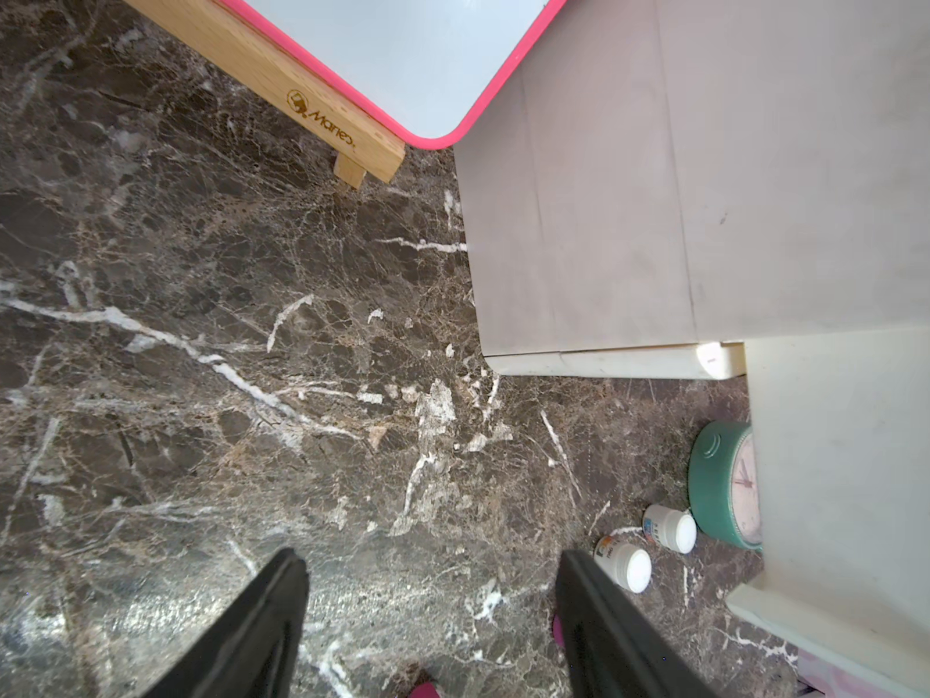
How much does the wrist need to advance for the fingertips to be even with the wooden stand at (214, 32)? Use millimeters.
Approx. 148 millimeters
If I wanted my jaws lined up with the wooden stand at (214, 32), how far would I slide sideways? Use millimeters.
Left 95 millimeters
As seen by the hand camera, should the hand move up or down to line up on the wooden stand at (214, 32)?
Up
